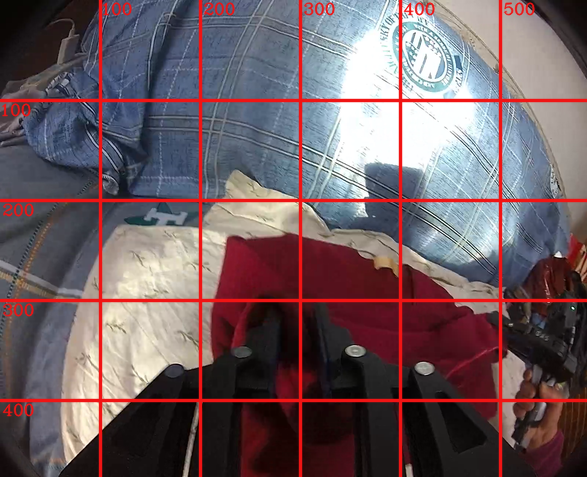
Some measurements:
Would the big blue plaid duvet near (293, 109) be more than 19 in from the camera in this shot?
No.
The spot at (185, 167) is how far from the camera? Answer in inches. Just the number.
10.7
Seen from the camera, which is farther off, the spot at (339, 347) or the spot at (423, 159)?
spot at (423, 159)
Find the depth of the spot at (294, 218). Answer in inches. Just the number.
12.0
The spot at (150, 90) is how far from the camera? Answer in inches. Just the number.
8.1
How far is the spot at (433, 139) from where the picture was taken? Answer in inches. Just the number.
9.8
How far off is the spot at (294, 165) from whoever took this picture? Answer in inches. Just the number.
10.7
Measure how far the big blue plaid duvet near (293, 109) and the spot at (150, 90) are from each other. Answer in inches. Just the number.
8.0
